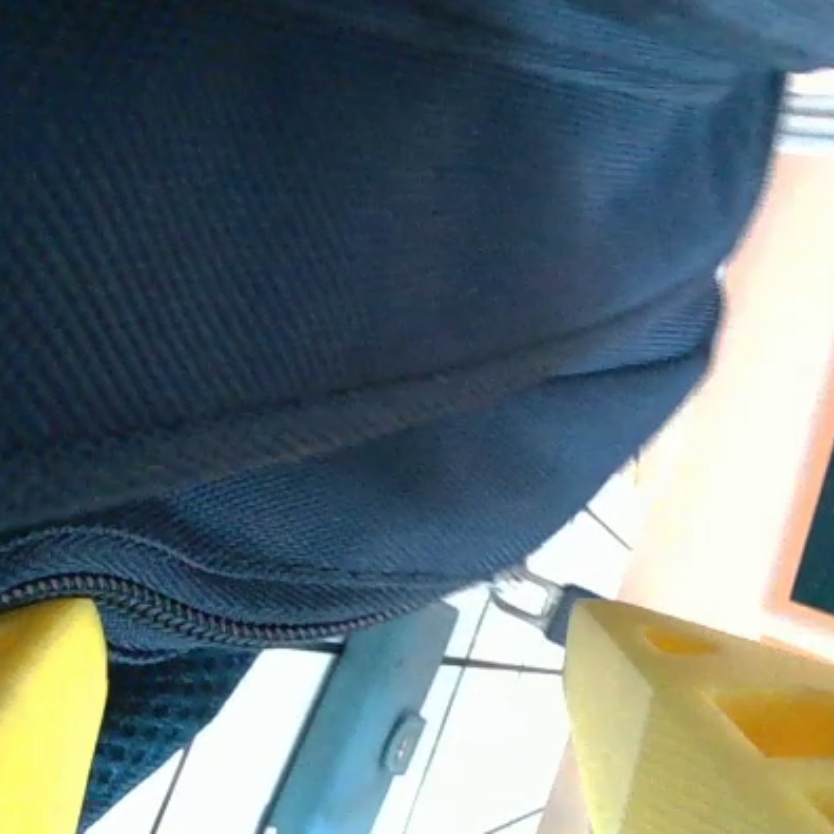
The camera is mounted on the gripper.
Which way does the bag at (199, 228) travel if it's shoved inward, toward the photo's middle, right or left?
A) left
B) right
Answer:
B
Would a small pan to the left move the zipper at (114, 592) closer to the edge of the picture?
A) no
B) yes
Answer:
A
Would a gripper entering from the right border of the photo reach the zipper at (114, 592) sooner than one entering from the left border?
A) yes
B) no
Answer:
B
